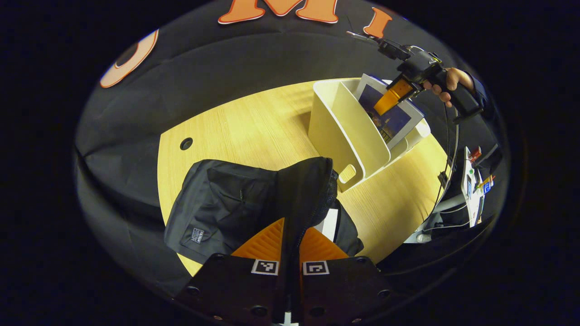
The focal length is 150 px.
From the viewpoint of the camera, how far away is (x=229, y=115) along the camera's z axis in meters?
0.492

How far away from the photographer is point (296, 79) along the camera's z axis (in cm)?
50.8

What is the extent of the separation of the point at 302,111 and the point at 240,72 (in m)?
0.277

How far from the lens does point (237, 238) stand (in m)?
0.267

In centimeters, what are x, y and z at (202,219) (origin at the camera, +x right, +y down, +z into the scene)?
(-20.0, 13.9, 27.2)

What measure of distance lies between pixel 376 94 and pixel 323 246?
330 millimetres

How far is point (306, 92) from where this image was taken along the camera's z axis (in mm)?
535

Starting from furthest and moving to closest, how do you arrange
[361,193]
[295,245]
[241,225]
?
[361,193], [241,225], [295,245]

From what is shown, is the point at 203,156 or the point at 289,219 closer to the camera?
the point at 289,219

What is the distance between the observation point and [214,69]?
31.2 centimetres

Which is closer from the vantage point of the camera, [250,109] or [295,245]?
[295,245]

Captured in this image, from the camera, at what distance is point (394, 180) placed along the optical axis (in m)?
0.363

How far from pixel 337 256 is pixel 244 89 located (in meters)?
0.602

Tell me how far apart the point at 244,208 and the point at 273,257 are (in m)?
0.249

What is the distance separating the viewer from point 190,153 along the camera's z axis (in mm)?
429

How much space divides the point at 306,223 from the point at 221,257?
2.97 inches

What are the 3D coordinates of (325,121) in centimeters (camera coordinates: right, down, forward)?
(8.0, -11.1, 29.3)

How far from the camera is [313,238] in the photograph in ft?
0.330

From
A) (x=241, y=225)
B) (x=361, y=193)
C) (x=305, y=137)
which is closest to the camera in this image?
(x=241, y=225)

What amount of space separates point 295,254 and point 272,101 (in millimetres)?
567

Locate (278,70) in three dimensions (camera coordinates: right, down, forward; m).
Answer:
(-0.038, -0.402, 0.427)

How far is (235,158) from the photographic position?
1.346ft
